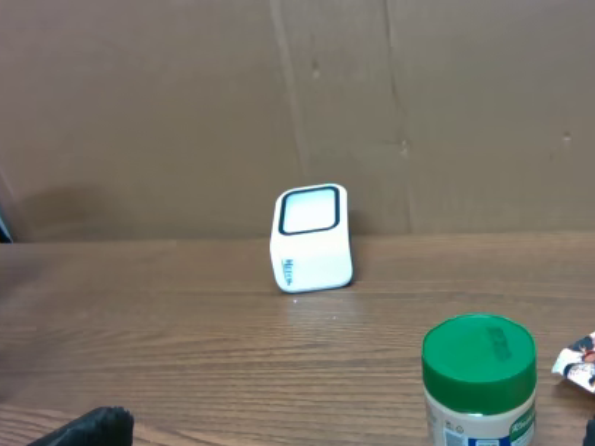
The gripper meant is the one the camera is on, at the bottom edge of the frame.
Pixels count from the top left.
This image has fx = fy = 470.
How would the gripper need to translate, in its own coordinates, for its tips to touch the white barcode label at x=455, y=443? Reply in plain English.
The displacement from the fingertips to the white barcode label at x=455, y=443 in the end-effector frame is 5.5 cm to the right, 13.9 cm down and 13.3 cm forward.
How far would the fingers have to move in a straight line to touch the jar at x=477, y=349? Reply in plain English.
The gap from the gripper tips to the jar is around 19.2 cm.
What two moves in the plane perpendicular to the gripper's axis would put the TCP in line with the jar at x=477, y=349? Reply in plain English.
The in-plane displacement from the gripper axis to the jar at x=477, y=349 amounts to 6.8 cm to the right and 8.9 cm down.
